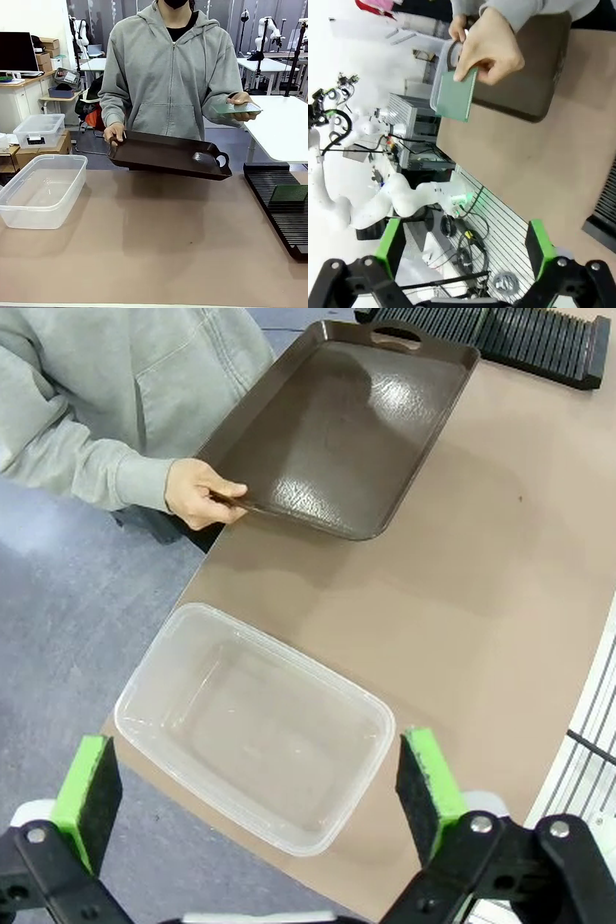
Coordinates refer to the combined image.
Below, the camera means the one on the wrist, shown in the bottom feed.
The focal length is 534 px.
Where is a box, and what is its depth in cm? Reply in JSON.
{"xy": [254, 726], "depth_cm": 72.5}
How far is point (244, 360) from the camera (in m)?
0.80
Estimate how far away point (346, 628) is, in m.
0.74
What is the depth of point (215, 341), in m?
0.74
